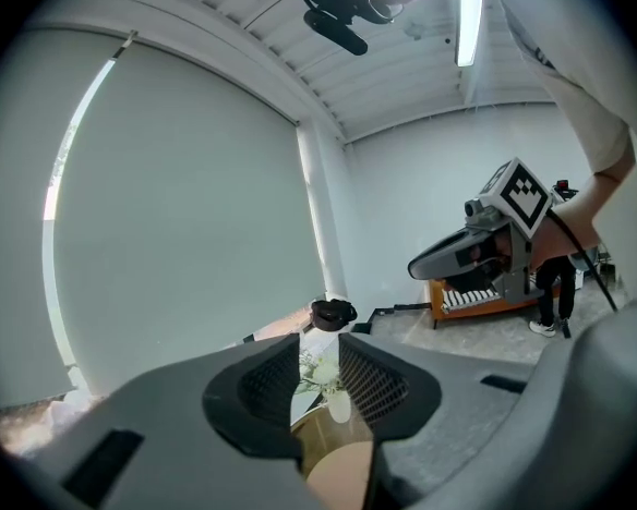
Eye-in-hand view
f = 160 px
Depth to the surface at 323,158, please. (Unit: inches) about 62.3 inches
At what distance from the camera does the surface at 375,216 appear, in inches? about 90.6 inches
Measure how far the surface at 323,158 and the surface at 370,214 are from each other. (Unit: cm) about 111.5 centimetres
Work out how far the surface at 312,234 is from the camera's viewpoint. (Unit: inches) about 61.7 inches
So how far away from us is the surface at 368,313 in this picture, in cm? about 205.8 centimetres
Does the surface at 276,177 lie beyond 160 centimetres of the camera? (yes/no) no
